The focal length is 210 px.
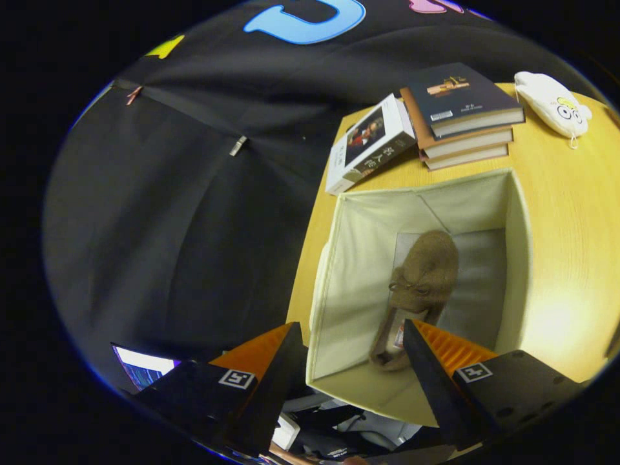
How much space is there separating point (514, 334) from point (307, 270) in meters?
0.483

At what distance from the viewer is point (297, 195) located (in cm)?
106.0

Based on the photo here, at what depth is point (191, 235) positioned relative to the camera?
77.1 centimetres

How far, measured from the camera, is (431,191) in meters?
0.181

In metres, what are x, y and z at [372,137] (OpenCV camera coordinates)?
(0.115, -0.222, 0.374)

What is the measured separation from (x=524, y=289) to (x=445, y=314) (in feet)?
0.597

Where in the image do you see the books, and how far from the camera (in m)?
(463, 110), 0.203 m

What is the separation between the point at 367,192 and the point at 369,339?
25.3 centimetres

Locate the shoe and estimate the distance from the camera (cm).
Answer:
(421, 284), 22.4 cm

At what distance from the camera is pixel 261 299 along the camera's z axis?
906 millimetres

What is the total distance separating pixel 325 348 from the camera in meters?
0.227

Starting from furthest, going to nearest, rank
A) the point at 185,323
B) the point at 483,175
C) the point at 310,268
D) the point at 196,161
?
the point at 196,161 > the point at 185,323 > the point at 310,268 > the point at 483,175

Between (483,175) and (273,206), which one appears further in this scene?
(273,206)

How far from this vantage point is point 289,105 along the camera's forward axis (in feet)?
2.266

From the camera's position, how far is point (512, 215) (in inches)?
5.50

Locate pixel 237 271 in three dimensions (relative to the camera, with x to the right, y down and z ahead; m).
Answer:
(-0.318, 0.185, 0.864)

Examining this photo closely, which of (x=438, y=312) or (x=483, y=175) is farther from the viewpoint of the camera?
(x=438, y=312)

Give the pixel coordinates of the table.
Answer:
(579,213)

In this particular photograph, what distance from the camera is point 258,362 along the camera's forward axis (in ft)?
0.277

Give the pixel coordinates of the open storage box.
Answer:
(347,258)

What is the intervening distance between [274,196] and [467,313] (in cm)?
92.7
